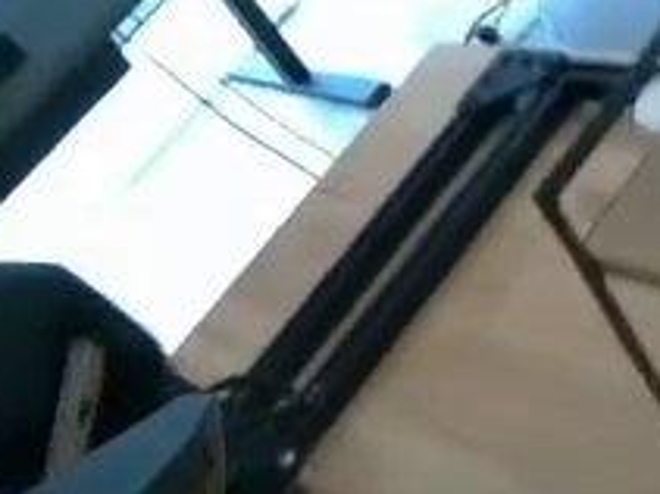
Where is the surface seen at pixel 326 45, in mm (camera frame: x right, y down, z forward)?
(-2, -572, 2889)

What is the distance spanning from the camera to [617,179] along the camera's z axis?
0.376 metres

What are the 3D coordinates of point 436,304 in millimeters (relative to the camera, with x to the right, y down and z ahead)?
(66, 35, 615)

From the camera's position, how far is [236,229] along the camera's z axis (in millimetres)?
2518

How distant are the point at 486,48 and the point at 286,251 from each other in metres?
0.220

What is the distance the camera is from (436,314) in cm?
61.1

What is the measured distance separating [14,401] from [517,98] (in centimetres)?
53.6

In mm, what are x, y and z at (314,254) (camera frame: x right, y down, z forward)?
(-9, 6, 716)

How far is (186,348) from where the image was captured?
727 mm

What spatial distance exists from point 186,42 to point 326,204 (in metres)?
2.806

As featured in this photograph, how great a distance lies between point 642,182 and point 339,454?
0.278 meters

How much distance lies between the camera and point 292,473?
1.870 ft

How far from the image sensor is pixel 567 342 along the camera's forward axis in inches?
21.19

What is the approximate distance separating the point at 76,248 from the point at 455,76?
2284 millimetres

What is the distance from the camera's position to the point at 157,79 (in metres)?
3.404

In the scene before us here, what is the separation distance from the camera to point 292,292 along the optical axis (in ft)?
2.300

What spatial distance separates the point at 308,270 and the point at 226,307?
6.8cm

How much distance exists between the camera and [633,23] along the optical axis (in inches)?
84.49
